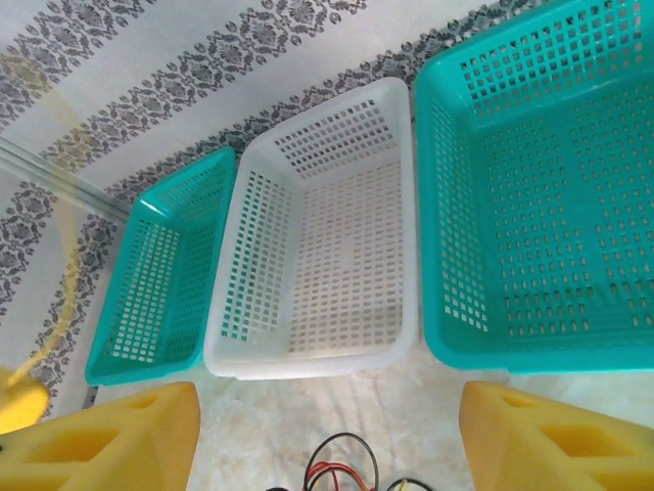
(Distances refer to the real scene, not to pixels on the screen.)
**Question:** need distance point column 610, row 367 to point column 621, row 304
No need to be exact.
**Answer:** Around 125 millimeters

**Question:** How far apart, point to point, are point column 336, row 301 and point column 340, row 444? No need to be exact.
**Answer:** Around 167 millimeters

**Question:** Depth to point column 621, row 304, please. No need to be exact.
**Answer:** Around 346 millimeters

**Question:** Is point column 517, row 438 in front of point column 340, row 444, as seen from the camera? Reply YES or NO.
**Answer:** YES

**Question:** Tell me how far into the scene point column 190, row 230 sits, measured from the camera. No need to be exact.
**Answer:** Around 776 millimeters

